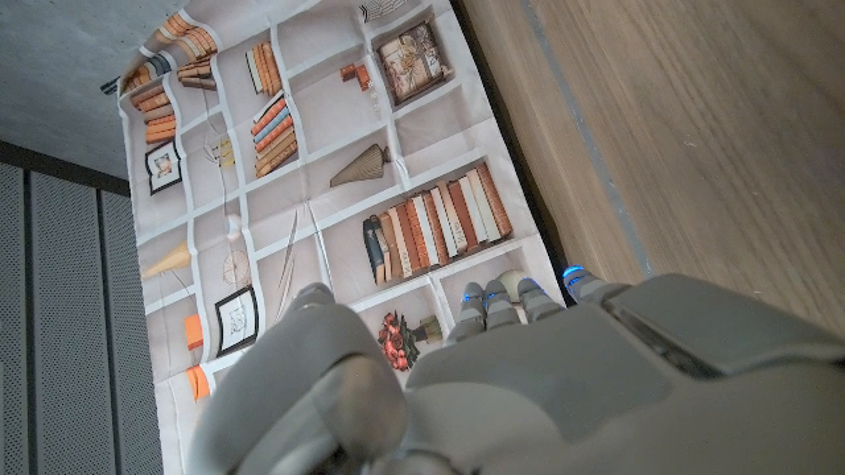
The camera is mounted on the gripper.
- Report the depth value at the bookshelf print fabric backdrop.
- 64.9 centimeters
